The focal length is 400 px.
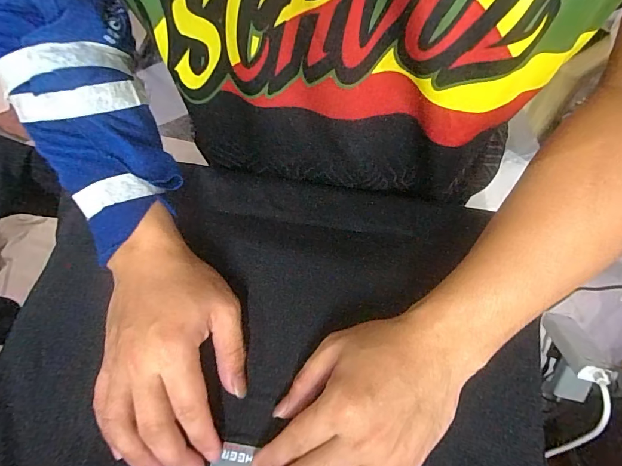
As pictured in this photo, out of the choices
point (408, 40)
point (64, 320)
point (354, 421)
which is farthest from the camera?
point (64, 320)

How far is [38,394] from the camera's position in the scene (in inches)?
11.80

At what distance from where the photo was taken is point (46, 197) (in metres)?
0.48

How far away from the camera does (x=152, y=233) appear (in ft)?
0.93

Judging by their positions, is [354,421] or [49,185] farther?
[49,185]

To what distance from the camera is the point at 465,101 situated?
0.22 meters

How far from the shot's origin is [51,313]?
0.32 meters

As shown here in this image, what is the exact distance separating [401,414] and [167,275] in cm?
17.5

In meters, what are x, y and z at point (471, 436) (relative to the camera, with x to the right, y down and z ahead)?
(0.115, 0.146, 0.287)

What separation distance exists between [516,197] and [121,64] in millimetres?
294

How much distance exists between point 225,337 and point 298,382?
2.35 inches

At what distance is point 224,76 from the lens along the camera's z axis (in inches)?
10.24

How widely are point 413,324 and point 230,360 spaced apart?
129mm

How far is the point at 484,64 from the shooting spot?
19.9 centimetres

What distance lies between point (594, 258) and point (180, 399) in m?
0.27

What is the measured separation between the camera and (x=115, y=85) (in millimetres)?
277

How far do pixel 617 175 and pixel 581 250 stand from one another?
4.7 centimetres

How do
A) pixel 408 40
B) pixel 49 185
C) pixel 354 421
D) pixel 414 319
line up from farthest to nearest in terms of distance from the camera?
pixel 49 185 > pixel 414 319 > pixel 354 421 > pixel 408 40

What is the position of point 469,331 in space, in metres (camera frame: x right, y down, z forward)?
(0.101, 0.062, 0.252)

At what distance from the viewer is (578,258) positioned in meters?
0.24

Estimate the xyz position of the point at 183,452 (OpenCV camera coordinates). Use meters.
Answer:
(-0.082, 0.142, 0.261)

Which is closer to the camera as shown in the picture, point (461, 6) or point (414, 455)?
point (461, 6)

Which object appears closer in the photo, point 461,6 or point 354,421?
point 461,6
